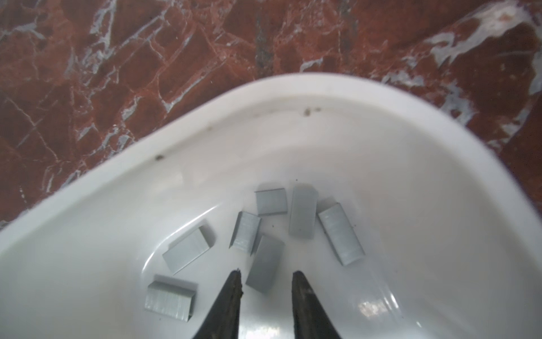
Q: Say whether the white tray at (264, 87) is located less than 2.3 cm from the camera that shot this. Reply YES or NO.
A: NO
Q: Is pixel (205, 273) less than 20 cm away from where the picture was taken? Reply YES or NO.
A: YES
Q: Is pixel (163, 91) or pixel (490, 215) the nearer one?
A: Pixel (490, 215)
